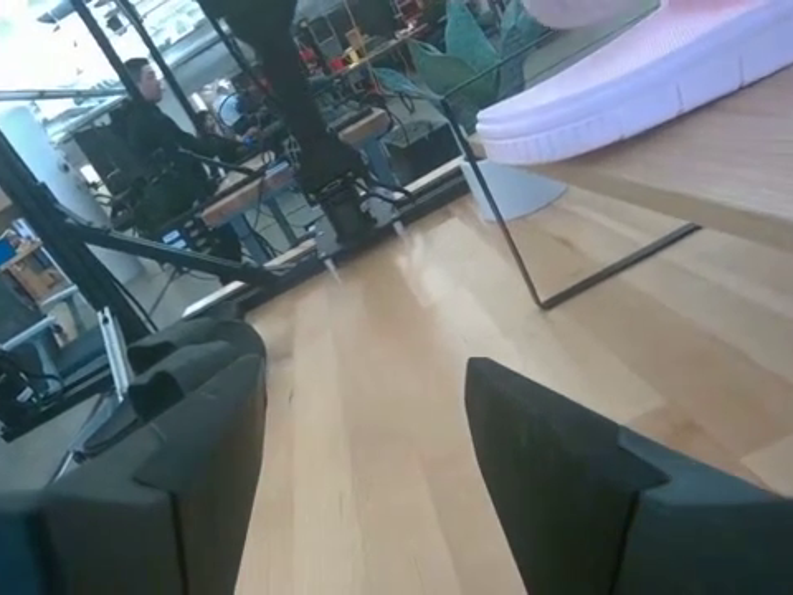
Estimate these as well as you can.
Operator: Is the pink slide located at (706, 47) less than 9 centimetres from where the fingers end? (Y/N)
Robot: N
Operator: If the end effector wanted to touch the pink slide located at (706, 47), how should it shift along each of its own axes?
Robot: 13.6 centimetres to the right, 7.3 centimetres up and 12.6 centimetres forward
